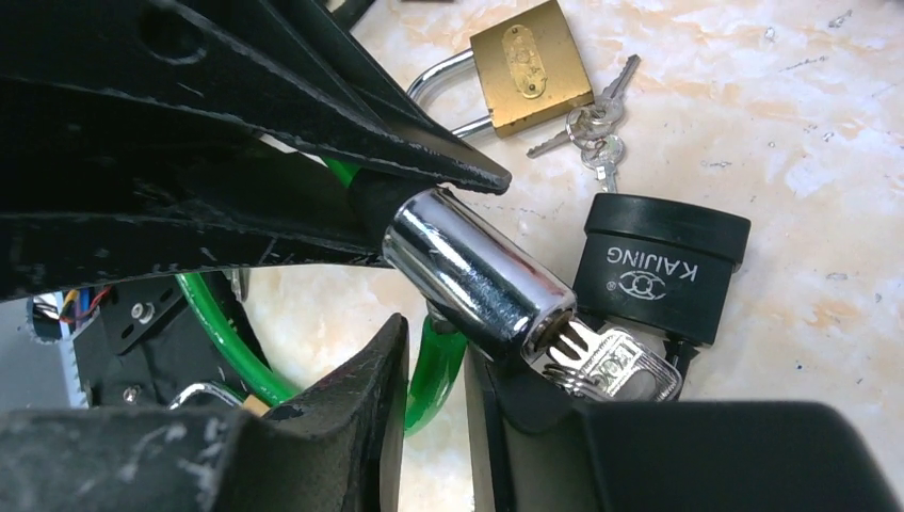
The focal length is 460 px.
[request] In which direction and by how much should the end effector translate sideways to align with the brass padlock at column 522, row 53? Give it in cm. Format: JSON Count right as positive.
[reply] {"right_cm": 4.0}
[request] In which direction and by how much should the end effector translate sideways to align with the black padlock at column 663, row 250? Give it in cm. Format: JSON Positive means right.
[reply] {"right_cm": 8.1}
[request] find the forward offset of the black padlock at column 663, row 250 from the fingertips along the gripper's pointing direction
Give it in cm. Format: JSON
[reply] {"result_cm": 3.0}
